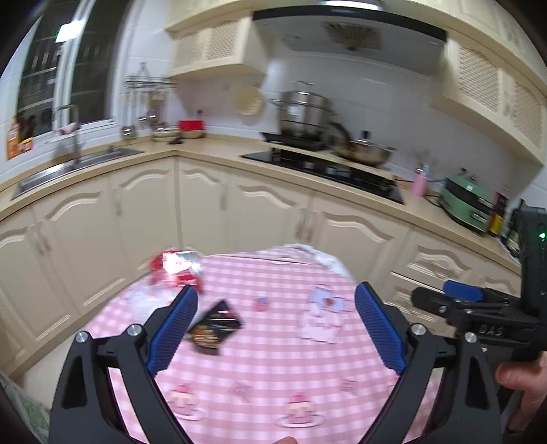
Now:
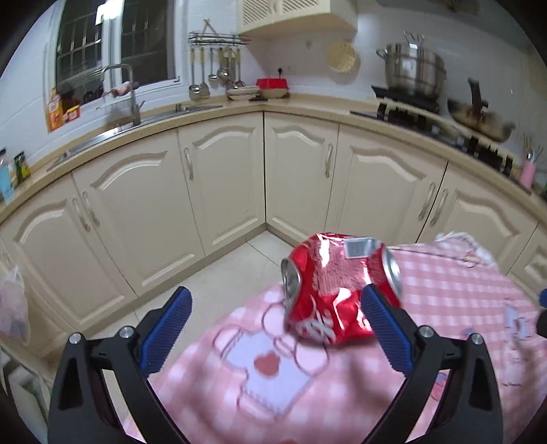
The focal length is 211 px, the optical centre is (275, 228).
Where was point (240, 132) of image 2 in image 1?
[157, 174]
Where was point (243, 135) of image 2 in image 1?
[159, 177]
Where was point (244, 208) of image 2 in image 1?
[162, 238]
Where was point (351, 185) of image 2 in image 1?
[241, 216]
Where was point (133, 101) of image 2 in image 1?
[75, 140]
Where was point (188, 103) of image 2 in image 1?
[120, 144]
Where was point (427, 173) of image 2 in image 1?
[298, 201]
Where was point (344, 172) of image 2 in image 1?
[235, 205]
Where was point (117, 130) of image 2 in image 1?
[63, 168]
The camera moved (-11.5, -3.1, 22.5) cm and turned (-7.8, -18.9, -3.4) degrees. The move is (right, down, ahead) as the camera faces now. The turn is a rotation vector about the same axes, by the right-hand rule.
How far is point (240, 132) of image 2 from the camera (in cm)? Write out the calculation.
Match in image 1: (157, 174)
Lens distortion: too large to triangulate
Estimated depth ≈ 87.5 cm
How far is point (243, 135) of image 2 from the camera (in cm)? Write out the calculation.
Match in image 1: (159, 177)
Lens distortion: too large to triangulate
Estimated depth ≈ 89.1 cm
